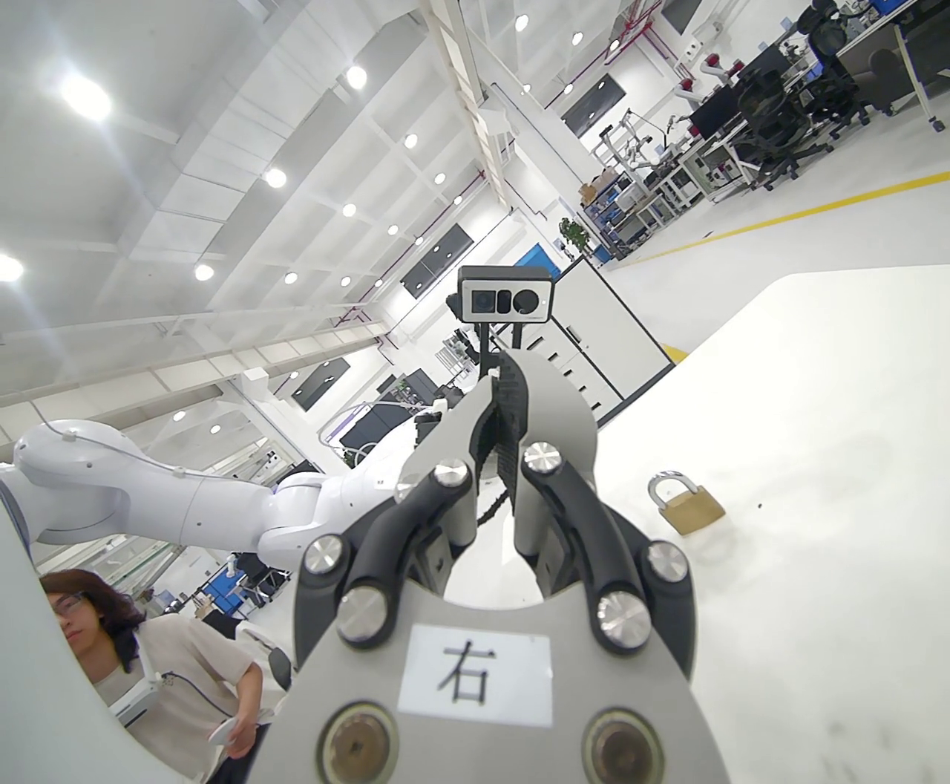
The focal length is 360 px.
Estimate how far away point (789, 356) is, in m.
0.374
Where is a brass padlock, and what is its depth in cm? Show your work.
Location: (691, 510)
Edges: (664, 518), (699, 486)
Span in pixels = √((699 - 664)² + (518 - 486)²) = 47 px
Actual span ≈ 4.2 cm
Depth = focal length · actual span / span in pixels = 360 · 4.2 / 47 = 32.2 cm
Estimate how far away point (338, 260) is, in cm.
515.3
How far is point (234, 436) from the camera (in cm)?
530.8
